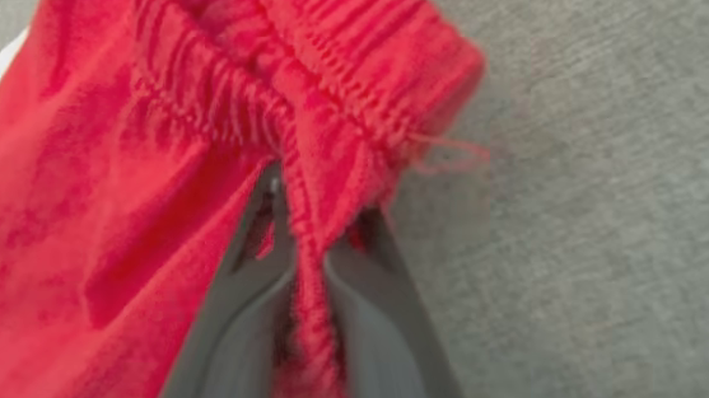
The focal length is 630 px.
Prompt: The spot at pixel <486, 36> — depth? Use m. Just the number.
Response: 0.126

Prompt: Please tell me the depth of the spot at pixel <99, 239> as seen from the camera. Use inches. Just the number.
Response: 5.7

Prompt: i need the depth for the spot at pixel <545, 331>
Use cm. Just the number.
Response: 11.2

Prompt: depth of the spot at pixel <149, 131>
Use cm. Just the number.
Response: 14.1

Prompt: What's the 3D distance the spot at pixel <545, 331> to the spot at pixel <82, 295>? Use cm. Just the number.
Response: 10.5

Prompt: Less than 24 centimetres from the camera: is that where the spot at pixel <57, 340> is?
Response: Yes.

